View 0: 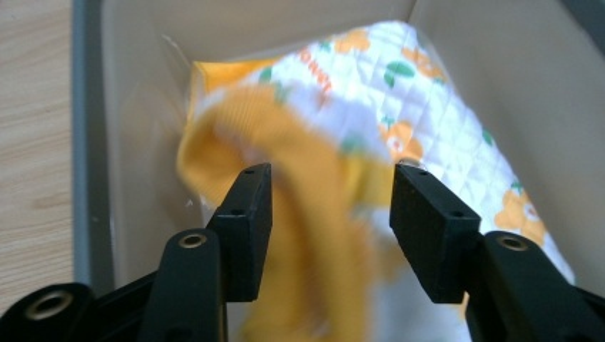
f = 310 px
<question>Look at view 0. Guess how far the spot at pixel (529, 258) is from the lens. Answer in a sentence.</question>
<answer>In camera coordinates, the spot at pixel (529, 258) has a depth of 61 mm.</answer>
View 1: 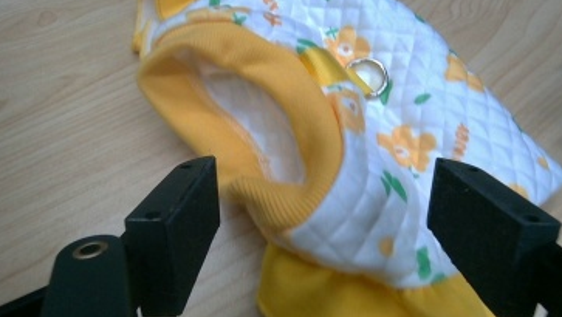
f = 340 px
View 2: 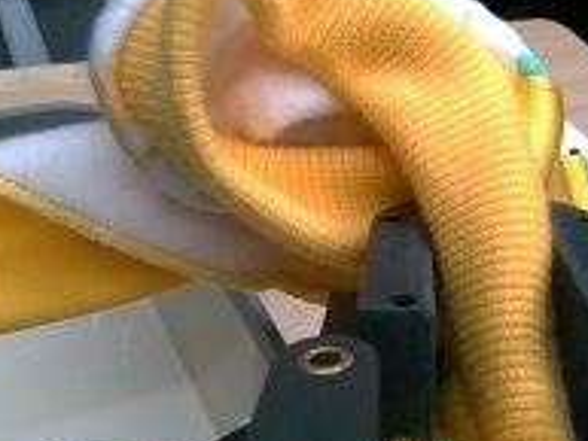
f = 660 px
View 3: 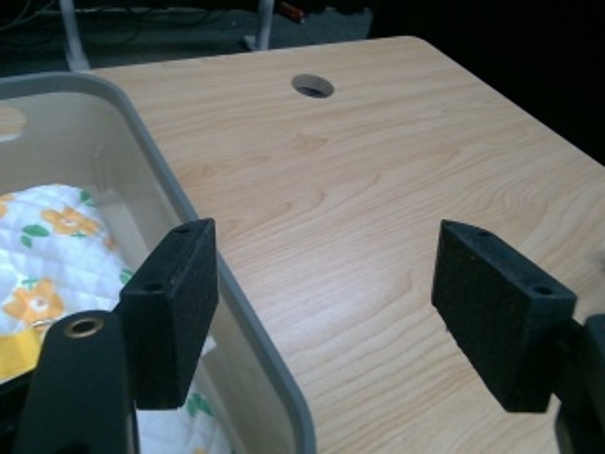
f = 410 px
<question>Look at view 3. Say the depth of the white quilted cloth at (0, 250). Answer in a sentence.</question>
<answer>In camera coordinates, the white quilted cloth at (0, 250) has a depth of 206 mm.</answer>
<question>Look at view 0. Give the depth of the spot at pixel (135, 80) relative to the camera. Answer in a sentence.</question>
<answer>The camera is separated from the spot at pixel (135, 80) by 134 mm.</answer>
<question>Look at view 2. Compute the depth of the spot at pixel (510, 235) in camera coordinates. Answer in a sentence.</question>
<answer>Measured from the camera, the spot at pixel (510, 235) is 84 mm away.</answer>
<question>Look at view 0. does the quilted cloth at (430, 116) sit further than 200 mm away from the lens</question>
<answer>no</answer>
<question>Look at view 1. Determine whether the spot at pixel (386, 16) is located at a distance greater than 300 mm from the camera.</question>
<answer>no</answer>
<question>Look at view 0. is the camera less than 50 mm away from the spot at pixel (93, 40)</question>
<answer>no</answer>
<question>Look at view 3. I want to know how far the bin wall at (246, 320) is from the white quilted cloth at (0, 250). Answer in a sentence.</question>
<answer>Taking depth into account, the bin wall at (246, 320) and the white quilted cloth at (0, 250) are 145 mm apart.</answer>
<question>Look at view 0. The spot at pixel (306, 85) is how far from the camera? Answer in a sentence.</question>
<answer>Relative to the camera, the spot at pixel (306, 85) sits at a depth of 149 mm.</answer>
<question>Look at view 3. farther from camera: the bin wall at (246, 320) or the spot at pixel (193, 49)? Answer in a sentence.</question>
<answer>For the bin wall at (246, 320) versus the spot at pixel (193, 49), the deeper object is the spot at pixel (193, 49).</answer>
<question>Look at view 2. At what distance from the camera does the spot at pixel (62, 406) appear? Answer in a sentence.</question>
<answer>Along the camera's viewing axis, the spot at pixel (62, 406) is 287 mm out.</answer>
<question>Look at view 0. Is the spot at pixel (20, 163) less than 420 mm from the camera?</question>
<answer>yes</answer>
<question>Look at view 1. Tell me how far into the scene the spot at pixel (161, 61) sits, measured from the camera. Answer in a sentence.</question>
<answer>Measured from the camera, the spot at pixel (161, 61) is 152 mm away.</answer>
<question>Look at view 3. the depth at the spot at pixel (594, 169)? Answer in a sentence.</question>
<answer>The distance between the lens and the spot at pixel (594, 169) is 464 mm.</answer>
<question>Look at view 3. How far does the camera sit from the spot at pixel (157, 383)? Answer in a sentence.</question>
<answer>Measured from the camera, the spot at pixel (157, 383) is 71 mm away.</answer>
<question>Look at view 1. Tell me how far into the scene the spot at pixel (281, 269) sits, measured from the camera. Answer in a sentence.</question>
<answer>Along the camera's viewing axis, the spot at pixel (281, 269) is 122 mm out.</answer>
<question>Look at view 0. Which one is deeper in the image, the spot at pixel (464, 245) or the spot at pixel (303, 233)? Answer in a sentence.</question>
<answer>Of the spot at pixel (303, 233) and the spot at pixel (464, 245), the more distant from the viewpoint is the spot at pixel (303, 233).</answer>
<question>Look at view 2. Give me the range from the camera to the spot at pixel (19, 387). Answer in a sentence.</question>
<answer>The image puts the spot at pixel (19, 387) at a depth of 290 mm.</answer>
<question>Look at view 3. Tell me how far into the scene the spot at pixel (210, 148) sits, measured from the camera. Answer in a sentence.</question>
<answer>Measured from the camera, the spot at pixel (210, 148) is 354 mm away.</answer>
